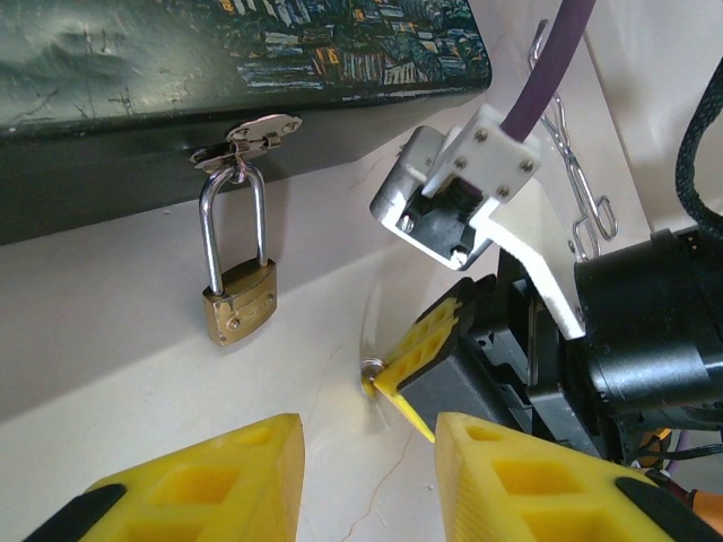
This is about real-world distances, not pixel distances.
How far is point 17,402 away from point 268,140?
109 millimetres

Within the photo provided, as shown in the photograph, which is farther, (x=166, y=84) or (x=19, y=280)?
(x=19, y=280)

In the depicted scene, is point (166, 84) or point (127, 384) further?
point (127, 384)

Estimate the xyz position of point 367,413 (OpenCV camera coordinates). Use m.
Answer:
(0.003, 0.070, 0.218)

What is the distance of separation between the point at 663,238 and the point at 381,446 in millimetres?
152

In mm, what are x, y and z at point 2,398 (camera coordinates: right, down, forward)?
(-107, 38, 131)

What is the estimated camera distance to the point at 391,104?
14.6 centimetres

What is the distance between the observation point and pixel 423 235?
14.1 cm

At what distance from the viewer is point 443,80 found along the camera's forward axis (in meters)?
0.16

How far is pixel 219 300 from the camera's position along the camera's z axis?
0.15 meters

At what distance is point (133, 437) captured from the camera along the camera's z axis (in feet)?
0.49

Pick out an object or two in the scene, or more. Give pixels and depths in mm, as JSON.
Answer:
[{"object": "key", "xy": [371, 368], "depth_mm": 222}, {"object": "dark-blue painted box", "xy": [226, 68], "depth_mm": 104}, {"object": "small brass padlock", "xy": [240, 303], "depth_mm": 162}]

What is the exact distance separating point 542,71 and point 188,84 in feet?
0.29

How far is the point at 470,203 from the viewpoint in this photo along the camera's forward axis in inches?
5.16

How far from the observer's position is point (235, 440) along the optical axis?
77mm

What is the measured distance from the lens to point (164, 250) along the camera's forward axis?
0.556ft

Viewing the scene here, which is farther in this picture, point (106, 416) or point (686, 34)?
point (686, 34)

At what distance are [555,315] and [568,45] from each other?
80 mm
